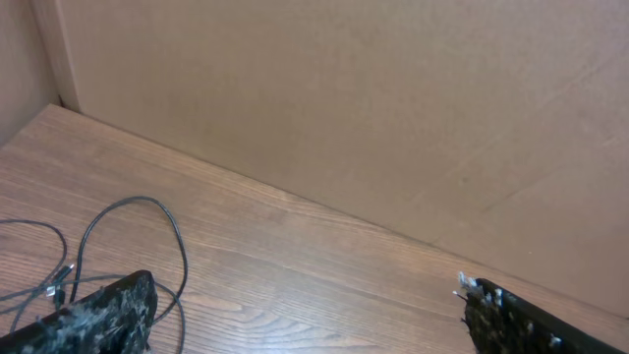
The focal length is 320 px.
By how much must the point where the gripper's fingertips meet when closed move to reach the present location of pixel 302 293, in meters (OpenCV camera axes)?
(-0.024, 0.184, 0.505)

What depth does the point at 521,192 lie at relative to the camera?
59.0 cm

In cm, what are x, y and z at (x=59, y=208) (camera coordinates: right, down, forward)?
(-42.3, 5.1, 52.1)

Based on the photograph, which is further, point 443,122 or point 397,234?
point 397,234

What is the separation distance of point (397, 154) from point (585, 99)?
269 millimetres

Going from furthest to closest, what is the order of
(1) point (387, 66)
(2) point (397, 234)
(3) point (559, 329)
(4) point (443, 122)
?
(2) point (397, 234), (4) point (443, 122), (1) point (387, 66), (3) point (559, 329)

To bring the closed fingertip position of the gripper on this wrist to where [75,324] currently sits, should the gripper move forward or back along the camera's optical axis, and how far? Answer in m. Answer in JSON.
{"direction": "back", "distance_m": 0.031}

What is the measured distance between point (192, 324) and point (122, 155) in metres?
0.345

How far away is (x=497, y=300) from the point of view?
80 millimetres

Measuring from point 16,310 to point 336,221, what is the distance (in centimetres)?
54.5

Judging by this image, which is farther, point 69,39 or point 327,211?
point 327,211

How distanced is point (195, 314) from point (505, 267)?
74.9 cm

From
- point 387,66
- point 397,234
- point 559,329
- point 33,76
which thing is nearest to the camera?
point 559,329

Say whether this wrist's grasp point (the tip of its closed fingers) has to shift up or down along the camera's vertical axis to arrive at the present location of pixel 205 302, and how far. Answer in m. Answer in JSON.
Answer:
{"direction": "down", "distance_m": 0.174}

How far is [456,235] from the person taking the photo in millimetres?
738

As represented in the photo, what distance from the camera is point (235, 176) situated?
68.3cm

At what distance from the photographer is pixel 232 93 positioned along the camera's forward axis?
528 mm

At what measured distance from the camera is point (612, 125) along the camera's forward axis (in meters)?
0.451

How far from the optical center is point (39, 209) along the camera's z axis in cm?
51.0

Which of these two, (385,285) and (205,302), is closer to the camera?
(205,302)

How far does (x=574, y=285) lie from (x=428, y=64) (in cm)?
79.3

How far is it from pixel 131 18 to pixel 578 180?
760mm

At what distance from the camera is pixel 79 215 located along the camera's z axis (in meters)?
0.527

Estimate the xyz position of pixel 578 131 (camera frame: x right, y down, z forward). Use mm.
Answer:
(389, -69, 467)

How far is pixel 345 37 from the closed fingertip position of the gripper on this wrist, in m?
0.395

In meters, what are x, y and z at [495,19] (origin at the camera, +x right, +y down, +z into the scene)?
(0.212, -0.186, 0.371)

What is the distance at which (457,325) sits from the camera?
2.267 ft
